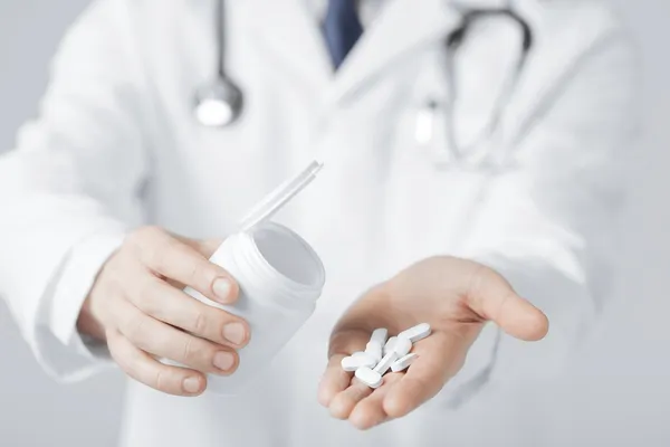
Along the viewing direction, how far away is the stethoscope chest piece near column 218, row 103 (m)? It's 1.108 metres away.
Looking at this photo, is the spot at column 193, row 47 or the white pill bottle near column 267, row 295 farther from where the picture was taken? The spot at column 193, row 47 is further away.
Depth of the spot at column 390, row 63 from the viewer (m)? That's 1.109 metres.
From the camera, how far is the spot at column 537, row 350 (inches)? It's about 38.3 inches away.
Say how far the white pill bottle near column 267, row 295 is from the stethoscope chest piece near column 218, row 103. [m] My estimate is 0.332 metres.
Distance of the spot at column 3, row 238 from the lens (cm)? 102.1 centimetres, roughly.
